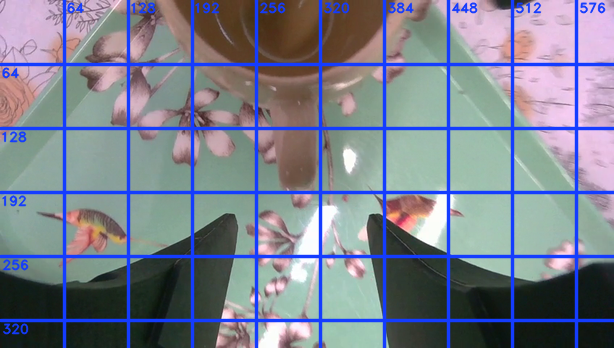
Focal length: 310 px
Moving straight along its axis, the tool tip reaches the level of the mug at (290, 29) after 0.086 meters.
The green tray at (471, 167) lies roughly 0.128 meters from the fingertips.
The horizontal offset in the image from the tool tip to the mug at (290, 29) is 0.007 meters to the left.
